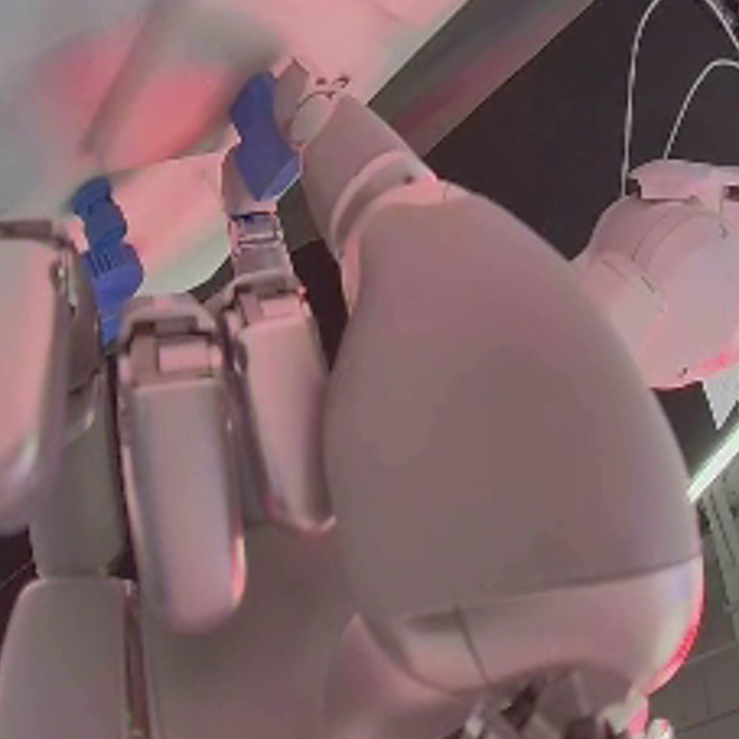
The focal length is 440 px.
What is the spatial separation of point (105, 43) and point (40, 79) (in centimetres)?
1.6

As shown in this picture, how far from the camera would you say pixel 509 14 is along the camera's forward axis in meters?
0.27

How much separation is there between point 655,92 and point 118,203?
874 mm

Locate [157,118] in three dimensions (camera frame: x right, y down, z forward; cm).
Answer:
(-5.8, -5.2, 10.2)

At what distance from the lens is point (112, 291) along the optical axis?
15.6 centimetres

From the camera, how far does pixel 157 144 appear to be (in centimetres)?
11.3

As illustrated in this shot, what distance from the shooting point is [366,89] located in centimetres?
20.3

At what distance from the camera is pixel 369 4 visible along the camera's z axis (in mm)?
131

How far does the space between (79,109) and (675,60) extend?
3.100 feet

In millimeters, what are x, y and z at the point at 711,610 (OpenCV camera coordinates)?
(1995, 1268, 2094)

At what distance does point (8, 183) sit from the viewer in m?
0.08

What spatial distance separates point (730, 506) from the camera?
2367mm

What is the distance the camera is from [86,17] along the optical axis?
6.3 centimetres

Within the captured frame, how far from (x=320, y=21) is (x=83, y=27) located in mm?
78

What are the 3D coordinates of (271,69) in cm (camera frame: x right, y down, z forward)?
(-3.1, -7.4, 12.1)

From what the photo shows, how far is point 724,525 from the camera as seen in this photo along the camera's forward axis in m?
2.15
